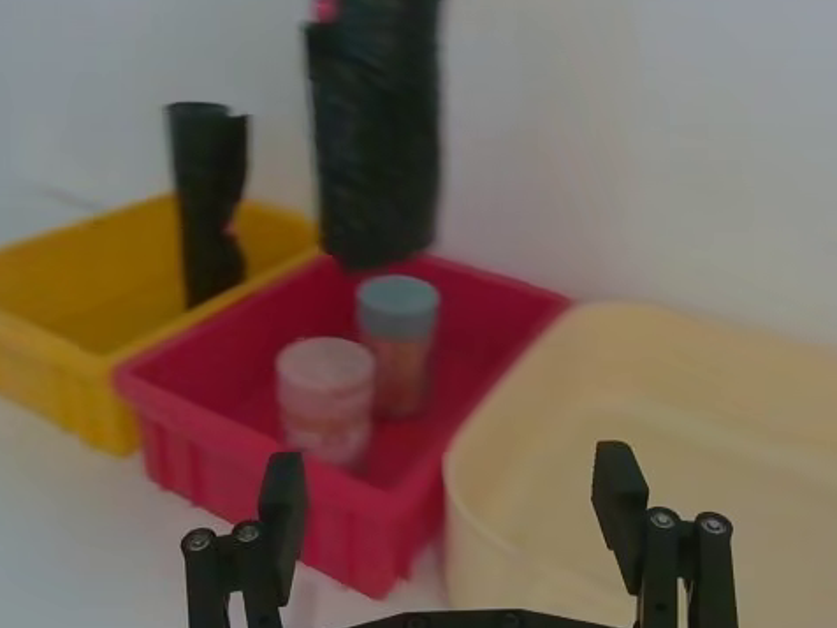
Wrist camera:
For a 3 cm opening, is the blue-grey lid narrow enough? Return a boolean.
false
Camera-to-blue-grey lid range?
41.8 cm
